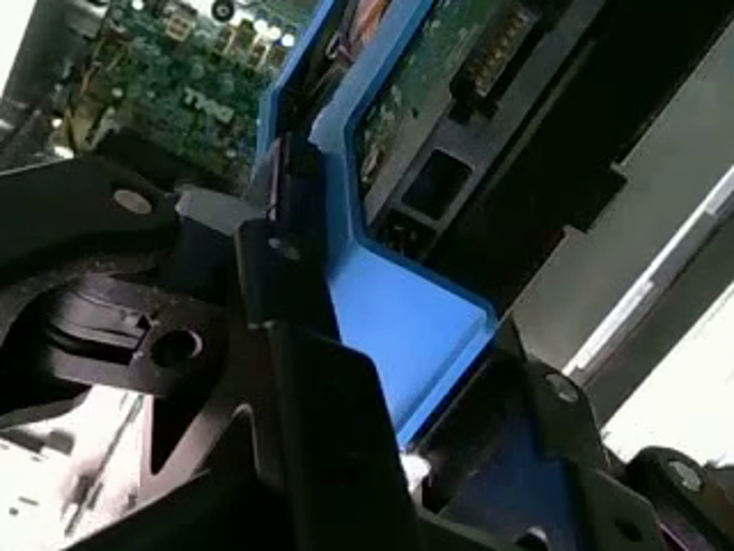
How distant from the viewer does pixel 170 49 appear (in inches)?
17.25

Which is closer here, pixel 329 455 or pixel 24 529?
pixel 329 455

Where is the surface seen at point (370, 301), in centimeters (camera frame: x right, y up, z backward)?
(0.0, -0.4, -12.9)

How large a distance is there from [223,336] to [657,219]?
0.28m

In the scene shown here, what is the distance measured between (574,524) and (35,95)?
0.35 meters

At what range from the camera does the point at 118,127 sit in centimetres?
45.2

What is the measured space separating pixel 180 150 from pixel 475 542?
15.70 inches

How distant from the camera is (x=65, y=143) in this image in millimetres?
440

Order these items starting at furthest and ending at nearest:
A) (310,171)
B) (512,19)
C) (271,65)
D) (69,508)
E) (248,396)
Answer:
(69,508)
(271,65)
(310,171)
(512,19)
(248,396)

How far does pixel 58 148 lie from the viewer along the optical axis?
0.44 meters

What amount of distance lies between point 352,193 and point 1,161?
0.27 metres

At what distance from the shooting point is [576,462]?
11.4 cm

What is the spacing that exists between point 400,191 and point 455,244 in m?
0.01

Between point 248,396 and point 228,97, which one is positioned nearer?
point 248,396

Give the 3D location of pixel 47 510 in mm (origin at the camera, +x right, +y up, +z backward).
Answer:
(-215, -158, -593)

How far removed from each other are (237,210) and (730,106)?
29.0 centimetres

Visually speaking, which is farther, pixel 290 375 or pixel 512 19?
pixel 512 19

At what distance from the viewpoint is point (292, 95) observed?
8.49 inches

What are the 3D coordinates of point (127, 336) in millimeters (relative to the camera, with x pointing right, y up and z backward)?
(-28, -7, -105)

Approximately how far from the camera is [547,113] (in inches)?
4.98

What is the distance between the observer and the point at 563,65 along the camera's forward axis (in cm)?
12.4

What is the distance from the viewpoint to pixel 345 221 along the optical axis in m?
0.13

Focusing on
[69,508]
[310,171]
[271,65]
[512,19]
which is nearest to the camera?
[512,19]
